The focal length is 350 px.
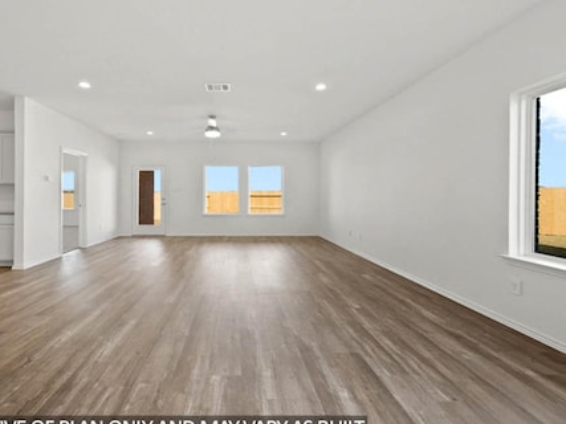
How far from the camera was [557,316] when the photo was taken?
2769 millimetres

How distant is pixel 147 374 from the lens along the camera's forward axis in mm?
2099

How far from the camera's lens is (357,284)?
4.57 meters

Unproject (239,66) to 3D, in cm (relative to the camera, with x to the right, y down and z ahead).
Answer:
(-52, -168, 400)

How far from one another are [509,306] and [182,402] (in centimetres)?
280

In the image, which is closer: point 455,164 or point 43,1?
point 43,1

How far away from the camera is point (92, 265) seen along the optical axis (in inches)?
210

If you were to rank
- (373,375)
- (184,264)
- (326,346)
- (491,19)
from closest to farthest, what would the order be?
(373,375) < (326,346) < (491,19) < (184,264)

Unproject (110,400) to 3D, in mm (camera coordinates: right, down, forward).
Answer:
(-917, 999, 1800)

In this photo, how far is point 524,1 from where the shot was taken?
2854mm

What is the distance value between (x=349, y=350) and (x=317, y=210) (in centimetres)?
743

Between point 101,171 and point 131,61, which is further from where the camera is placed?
point 101,171

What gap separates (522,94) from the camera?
317cm

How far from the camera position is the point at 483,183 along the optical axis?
11.6 feet

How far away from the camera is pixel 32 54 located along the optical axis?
3.47m

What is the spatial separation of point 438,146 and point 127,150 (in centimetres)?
784

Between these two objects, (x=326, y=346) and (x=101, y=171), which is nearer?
(x=326, y=346)

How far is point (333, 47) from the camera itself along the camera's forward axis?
3558 millimetres

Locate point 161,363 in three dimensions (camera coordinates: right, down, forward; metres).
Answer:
(-0.80, 0.98, 2.24)

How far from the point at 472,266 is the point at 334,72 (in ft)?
8.57

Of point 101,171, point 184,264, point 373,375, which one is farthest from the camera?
point 101,171

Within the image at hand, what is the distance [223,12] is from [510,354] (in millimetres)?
3332

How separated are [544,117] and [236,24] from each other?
2.68 metres
